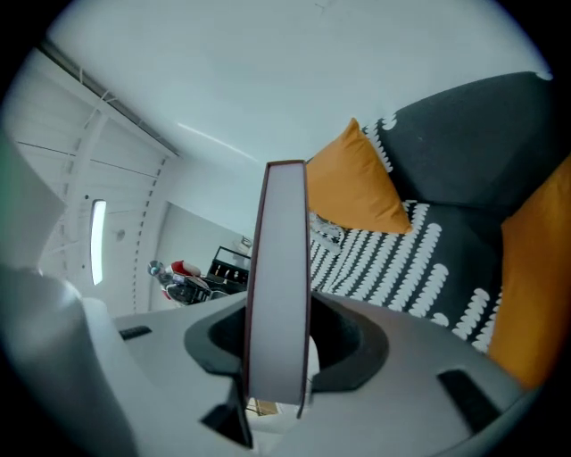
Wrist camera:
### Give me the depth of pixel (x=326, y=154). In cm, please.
39.7

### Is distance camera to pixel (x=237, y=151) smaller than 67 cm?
No

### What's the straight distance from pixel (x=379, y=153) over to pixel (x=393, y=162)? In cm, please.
5.0

